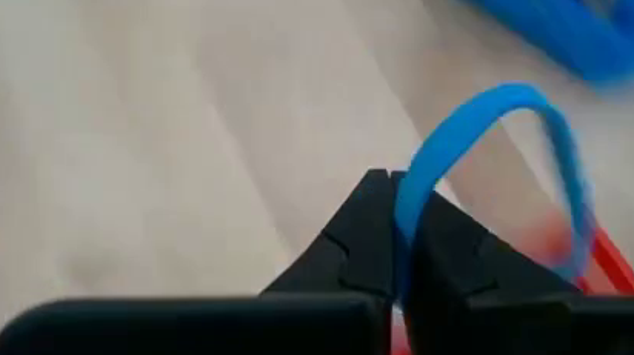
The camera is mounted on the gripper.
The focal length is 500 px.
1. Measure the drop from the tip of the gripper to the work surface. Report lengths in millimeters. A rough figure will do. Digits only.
153
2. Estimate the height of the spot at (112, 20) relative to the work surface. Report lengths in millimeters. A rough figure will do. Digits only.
0
